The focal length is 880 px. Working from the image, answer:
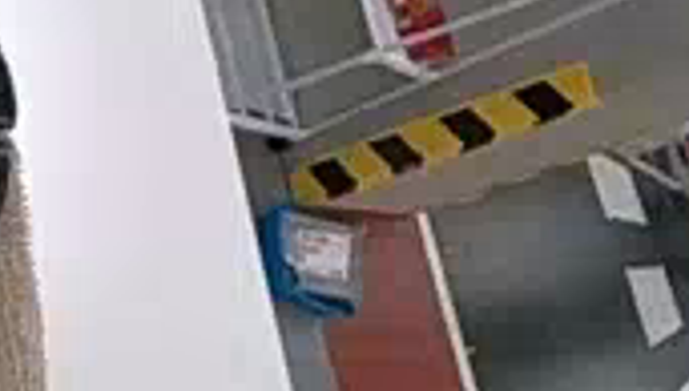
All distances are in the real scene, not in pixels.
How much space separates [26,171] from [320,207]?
210.3 centimetres

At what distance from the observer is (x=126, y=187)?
0.414 metres

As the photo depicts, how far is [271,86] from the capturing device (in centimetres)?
220.1

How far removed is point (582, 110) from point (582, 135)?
0.307 m

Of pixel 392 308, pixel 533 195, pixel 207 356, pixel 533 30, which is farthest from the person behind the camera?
pixel 533 195

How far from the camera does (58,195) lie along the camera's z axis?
0.373 m

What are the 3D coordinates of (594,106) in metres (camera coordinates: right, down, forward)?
(0.576, -0.208, 2.037)

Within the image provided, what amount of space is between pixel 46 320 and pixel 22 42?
0.125m

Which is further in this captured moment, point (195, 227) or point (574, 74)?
point (574, 74)

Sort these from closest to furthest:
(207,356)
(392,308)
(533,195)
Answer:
(207,356) < (392,308) < (533,195)

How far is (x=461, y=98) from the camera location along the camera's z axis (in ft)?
6.790

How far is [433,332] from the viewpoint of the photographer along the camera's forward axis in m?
2.911

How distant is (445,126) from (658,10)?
54.2cm

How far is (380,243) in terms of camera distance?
276.7cm

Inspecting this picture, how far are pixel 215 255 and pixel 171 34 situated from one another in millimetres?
130

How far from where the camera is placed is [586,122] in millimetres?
2193

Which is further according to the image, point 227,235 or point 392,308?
point 392,308

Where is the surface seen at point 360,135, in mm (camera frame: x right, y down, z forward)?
(38, -154, 2185)

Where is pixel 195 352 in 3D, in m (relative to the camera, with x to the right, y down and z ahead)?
(-0.072, 0.075, 0.423)

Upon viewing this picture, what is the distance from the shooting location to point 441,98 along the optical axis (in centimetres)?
208.8

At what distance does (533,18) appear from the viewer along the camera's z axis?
197.9 cm

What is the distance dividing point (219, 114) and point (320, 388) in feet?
5.601

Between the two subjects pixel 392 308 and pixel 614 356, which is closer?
pixel 392 308
